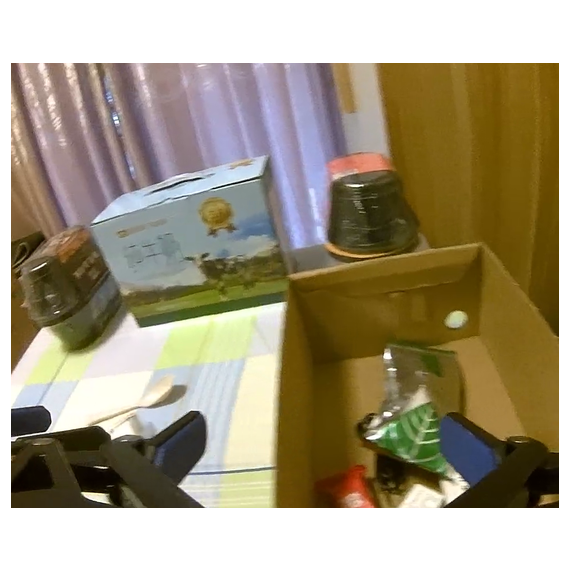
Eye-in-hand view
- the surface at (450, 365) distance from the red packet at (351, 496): 178 mm
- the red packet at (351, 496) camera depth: 297 mm
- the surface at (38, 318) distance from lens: 580 mm
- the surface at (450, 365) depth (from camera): 388 mm
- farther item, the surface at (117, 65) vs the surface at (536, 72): The surface at (117, 65)
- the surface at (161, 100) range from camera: 1331 mm
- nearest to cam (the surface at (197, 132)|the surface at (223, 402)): The surface at (223, 402)
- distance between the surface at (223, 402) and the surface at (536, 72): 752 mm
